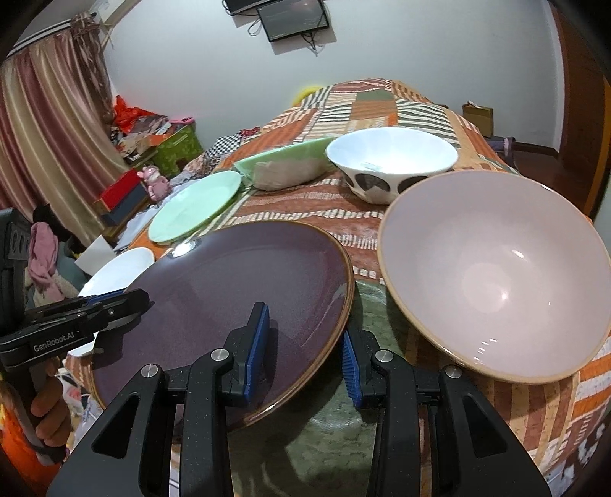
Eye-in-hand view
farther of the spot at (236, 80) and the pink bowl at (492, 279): the spot at (236, 80)
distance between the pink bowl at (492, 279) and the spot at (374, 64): 159.9 cm
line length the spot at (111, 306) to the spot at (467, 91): 194.0 cm
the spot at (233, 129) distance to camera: 163.4 cm
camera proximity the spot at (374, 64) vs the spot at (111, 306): the spot at (111, 306)
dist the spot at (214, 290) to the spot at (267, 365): 7.9 cm
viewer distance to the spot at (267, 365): 10.1 cm
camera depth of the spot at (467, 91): 100.3 cm
